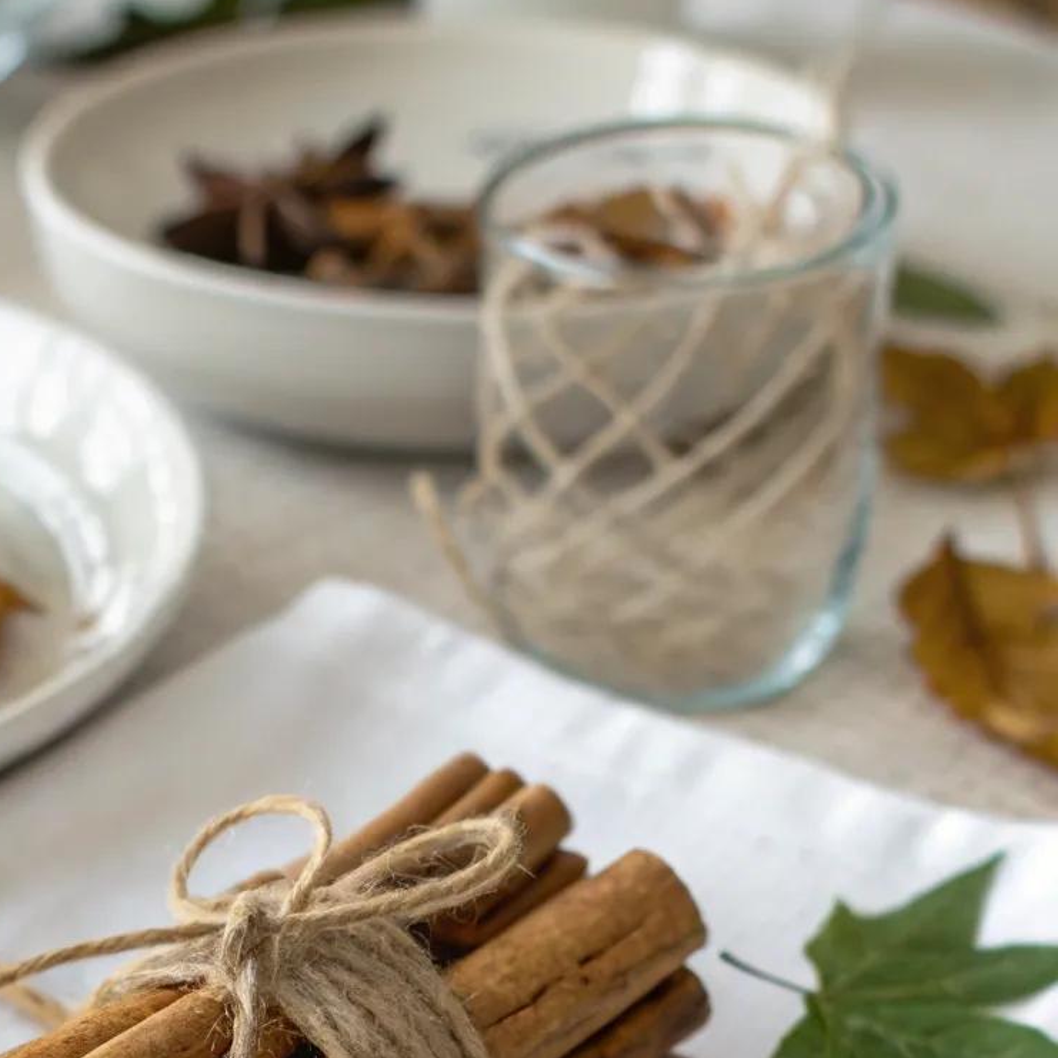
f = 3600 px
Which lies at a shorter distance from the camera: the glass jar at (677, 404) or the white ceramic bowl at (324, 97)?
The glass jar.
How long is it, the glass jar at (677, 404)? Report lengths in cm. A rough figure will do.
Approx. 9cm.
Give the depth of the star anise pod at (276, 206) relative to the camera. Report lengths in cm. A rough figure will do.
Approx. 62cm.
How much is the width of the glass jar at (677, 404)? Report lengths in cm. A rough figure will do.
Approx. 6cm.
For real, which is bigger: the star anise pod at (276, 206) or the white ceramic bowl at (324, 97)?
The white ceramic bowl.
